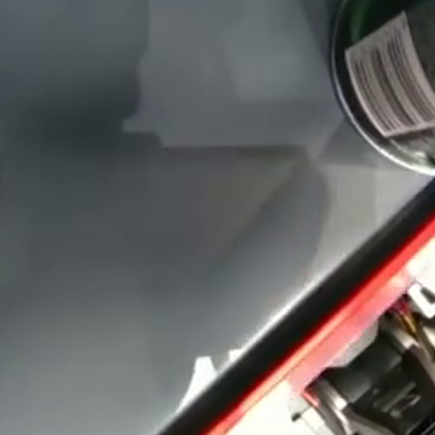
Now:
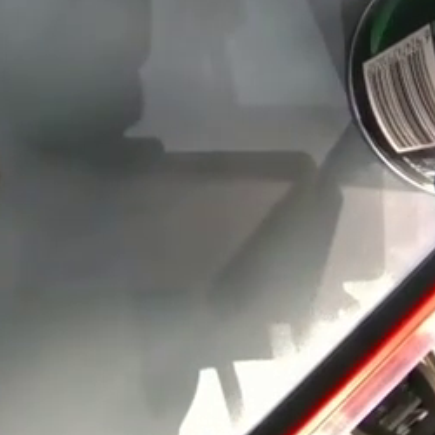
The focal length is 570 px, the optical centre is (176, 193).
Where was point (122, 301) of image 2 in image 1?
[122, 286]
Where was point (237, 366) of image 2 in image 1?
[233, 349]
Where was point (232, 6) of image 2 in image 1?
[228, 1]
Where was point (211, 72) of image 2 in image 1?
[208, 64]
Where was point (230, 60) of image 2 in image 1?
[226, 53]
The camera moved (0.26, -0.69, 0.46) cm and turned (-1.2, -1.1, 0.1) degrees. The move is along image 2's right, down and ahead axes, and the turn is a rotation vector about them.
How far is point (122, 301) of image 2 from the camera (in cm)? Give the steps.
Match in image 1: (122, 286)
Lens distortion: small
Corrected for the turn = (122, 286) rotated by (1.2, 1.1, -0.1) degrees = (133, 274)
Disparity in y = 274 - 301 = -27 px
Pixels from centre = 274 - 193 = 81 px
Depth = (focal length * move down - pixels from centre * move ahead) / disparity = (570 * (-0.69) - 81 * 0.46) / (-27) = (-393.3 - 37.26) / (-27) = -430.56 / (-27) = 15.9 cm
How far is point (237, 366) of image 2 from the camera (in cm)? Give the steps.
Match in image 1: (233, 349)
Lens distortion: small
Corrected for the turn = (233, 349) rotated by (1.2, 1.1, -0.1) degrees = (244, 336)
Disparity in y = 336 - 366 = -30 px
Pixels from centre = 336 - 193 = 143 px
Depth = (focal length * move down - pixels from centre * move ahead) / disparity = (570 * (-0.69) - 143 * 0.46) / (-30) = (-393.3 - 65.78) / (-30) = -459.08 / (-30) = 15.3 cm
